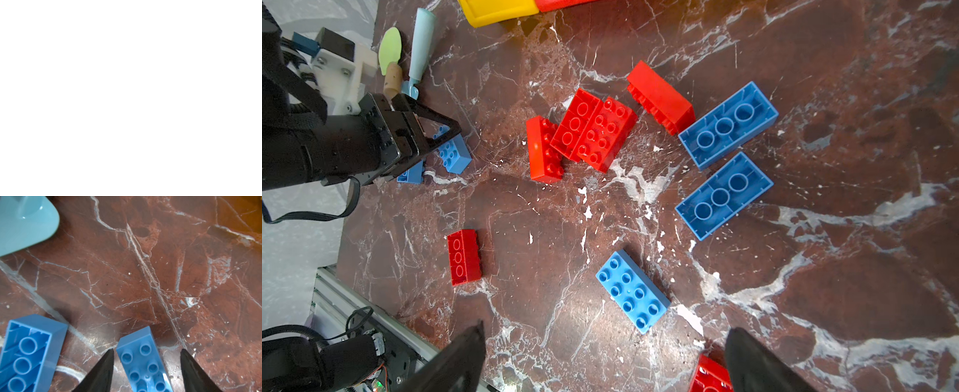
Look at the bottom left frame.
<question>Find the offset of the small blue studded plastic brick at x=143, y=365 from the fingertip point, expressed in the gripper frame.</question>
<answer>3 mm left, 4 mm down and 6 mm back</answer>
